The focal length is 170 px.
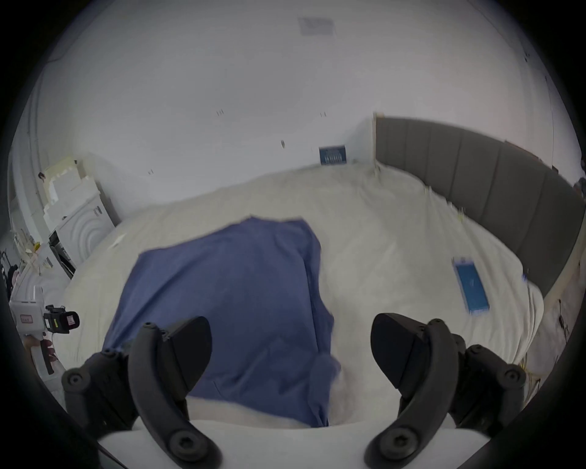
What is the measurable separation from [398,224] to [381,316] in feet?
1.458

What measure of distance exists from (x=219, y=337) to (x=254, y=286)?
0.133 metres

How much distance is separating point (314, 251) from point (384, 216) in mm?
260

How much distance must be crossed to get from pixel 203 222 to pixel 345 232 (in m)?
0.547

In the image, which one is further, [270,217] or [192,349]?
[270,217]

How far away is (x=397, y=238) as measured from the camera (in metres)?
0.407

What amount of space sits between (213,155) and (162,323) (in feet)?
3.245

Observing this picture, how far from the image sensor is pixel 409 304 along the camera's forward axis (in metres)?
0.273

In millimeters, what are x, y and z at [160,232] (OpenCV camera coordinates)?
(-620, -13, 654)

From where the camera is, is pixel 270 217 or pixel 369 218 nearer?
pixel 369 218

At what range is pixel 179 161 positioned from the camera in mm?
930

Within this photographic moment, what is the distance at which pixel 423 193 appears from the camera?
0.535 m

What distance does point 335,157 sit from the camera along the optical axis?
3.424 feet

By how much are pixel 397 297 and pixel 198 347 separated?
346 millimetres

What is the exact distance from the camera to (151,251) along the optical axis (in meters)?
0.504

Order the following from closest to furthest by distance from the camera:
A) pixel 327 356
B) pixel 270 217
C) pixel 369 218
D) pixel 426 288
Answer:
pixel 327 356 < pixel 426 288 < pixel 369 218 < pixel 270 217

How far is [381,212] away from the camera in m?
0.508

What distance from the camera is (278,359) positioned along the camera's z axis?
233 mm

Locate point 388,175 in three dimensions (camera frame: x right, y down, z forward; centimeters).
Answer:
(44.6, -28.2, 70.9)

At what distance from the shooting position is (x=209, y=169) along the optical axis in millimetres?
999

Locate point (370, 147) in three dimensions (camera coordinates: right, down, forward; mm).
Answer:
(519, -595, 1005)

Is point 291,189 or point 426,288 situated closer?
point 426,288

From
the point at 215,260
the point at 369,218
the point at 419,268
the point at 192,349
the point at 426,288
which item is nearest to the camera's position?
the point at 192,349
